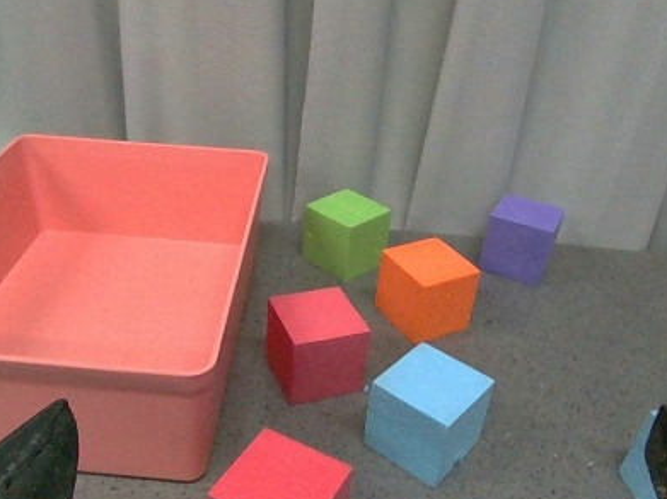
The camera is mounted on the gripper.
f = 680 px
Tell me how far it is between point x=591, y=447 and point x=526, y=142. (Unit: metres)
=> 0.334 metres
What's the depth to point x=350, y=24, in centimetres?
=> 64.2 centimetres
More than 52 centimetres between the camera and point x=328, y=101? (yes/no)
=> Yes
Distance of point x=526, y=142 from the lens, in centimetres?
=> 71.1 centimetres
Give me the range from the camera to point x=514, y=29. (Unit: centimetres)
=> 63.4 centimetres
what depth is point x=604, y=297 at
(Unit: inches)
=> 26.7 inches
